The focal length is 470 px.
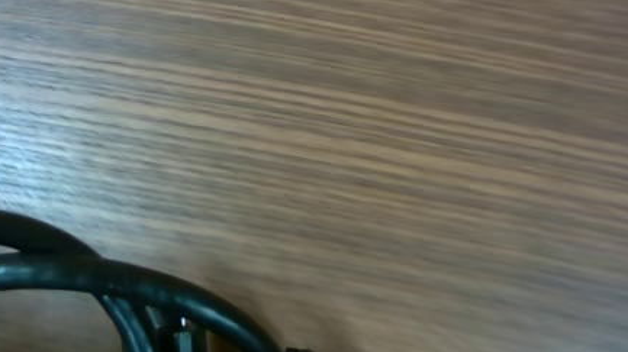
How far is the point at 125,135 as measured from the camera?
4.69 inches

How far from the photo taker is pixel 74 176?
116 mm

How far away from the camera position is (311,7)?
130 millimetres

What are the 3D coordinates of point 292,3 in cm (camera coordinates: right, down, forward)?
(-0.6, -4.7, 13.0)

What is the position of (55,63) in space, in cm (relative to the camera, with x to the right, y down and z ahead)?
(-7.0, -3.1, 12.3)

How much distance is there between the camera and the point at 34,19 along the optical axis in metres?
0.126

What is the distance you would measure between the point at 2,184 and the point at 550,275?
0.453ft

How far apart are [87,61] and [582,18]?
5.25 inches

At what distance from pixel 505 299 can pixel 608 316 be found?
0.024 m

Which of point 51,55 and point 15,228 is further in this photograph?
point 51,55

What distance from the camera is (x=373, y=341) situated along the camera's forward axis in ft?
0.360

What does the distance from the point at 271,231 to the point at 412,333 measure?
0.041 m

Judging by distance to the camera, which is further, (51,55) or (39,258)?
(51,55)

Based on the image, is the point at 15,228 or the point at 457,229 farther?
the point at 457,229

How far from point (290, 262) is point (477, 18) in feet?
0.271

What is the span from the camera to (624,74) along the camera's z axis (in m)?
0.130

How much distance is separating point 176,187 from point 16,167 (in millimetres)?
42

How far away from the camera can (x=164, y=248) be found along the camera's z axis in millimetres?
112

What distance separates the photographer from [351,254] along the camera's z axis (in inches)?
4.51

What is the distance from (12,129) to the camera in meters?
0.118

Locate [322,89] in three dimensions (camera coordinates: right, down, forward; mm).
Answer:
(2, -23, 125)
